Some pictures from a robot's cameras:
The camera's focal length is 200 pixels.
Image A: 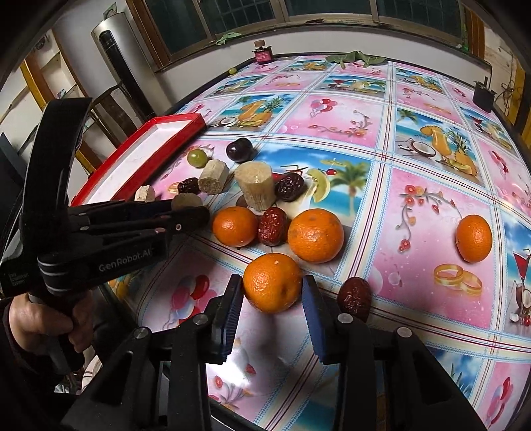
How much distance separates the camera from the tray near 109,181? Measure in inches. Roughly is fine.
12

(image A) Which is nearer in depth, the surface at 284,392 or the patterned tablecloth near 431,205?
surface at 284,392

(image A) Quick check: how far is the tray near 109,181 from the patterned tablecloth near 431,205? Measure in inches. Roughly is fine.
20

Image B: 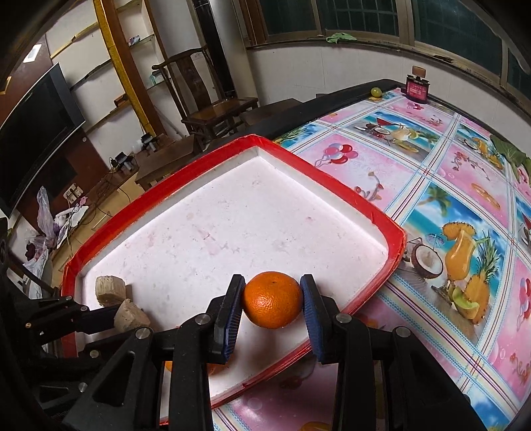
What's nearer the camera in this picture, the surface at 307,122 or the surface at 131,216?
surface at 131,216

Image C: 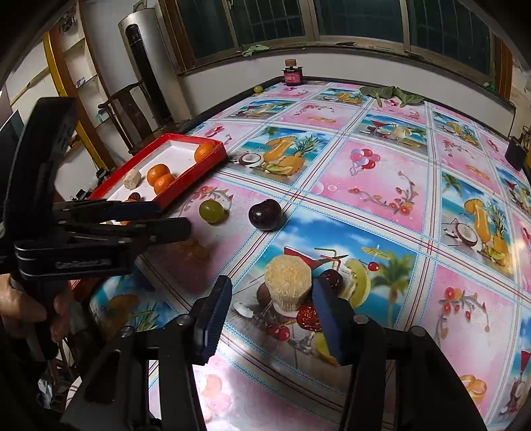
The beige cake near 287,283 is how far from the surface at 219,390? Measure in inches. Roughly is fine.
4

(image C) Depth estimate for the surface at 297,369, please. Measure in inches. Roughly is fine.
4

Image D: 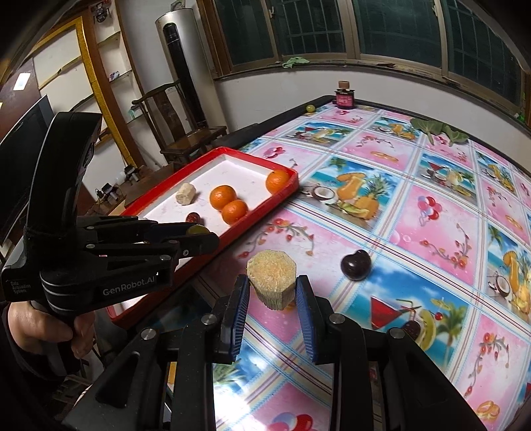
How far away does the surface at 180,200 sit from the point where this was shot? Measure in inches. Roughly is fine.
12

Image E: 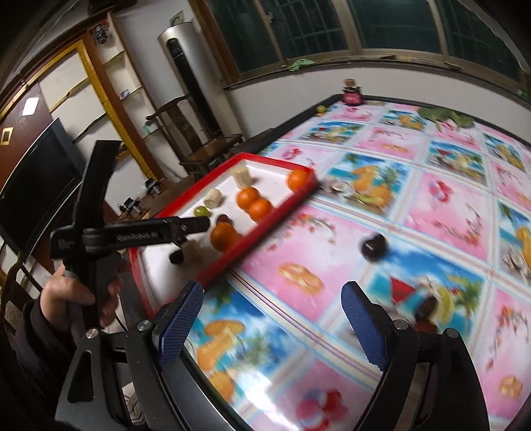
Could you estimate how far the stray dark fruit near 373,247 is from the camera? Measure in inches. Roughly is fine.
7

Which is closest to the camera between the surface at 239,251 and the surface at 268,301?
surface at 268,301

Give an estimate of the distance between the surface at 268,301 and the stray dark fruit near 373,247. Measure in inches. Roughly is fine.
5

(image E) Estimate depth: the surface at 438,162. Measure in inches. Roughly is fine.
10

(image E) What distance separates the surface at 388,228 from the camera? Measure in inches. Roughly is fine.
8

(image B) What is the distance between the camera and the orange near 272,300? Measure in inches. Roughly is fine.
4

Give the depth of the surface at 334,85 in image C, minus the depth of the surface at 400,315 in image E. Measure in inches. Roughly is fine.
13

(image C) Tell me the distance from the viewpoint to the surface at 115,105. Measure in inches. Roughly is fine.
42

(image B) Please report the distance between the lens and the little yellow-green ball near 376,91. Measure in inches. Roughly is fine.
13

